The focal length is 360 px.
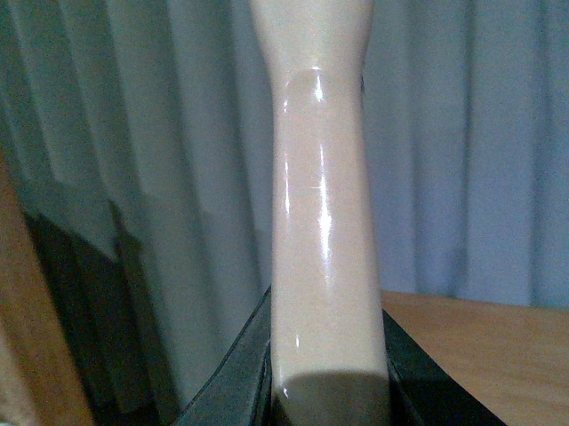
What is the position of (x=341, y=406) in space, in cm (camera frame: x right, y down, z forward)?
(1.1, 3.5, 6.5)

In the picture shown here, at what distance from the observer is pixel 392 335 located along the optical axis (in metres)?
0.078

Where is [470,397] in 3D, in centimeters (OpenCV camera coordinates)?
(3.3, 3.2, 6.3)

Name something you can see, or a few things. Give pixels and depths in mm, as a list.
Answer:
- beige handle (321, 177): 82 mm

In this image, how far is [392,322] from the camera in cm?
8.3

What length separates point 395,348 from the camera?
74mm

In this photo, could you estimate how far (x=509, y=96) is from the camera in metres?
0.532

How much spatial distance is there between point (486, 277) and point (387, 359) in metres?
0.651

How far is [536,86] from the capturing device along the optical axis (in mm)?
518

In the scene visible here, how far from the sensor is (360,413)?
0.213 ft

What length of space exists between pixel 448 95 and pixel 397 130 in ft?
0.310

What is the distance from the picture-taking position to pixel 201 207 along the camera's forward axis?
2.396 feet

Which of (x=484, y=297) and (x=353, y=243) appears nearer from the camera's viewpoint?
(x=353, y=243)

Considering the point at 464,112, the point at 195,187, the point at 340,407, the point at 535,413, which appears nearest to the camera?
the point at 340,407

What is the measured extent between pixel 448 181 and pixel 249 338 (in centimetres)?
61.6

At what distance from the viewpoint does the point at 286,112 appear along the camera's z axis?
0.091 metres

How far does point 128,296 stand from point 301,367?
853 millimetres

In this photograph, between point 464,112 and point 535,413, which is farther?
point 464,112
